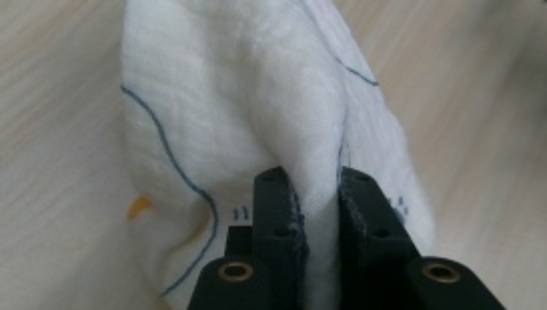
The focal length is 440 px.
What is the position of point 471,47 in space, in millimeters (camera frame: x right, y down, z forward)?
(111, -60, 246)

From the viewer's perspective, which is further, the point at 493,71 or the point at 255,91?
the point at 493,71

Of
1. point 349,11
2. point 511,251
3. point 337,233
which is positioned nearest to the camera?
point 337,233

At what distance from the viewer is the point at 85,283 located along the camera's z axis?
14.7cm

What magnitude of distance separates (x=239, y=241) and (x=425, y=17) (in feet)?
0.675

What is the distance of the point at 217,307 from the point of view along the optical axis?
0.203ft

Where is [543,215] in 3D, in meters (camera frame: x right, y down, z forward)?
(0.132, 0.029, 0.210)

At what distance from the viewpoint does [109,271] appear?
0.493 ft

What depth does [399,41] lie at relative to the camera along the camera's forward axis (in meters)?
0.233

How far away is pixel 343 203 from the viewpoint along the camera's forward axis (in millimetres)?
91

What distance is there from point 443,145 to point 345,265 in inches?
5.71

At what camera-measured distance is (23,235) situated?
148 millimetres

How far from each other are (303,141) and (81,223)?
3.94 inches

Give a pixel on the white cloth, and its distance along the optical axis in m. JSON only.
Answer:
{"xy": [249, 87], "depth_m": 0.102}

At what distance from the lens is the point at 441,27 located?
24.6 centimetres

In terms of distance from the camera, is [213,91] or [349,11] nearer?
[213,91]

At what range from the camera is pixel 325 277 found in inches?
3.55

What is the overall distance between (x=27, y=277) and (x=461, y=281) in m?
0.137
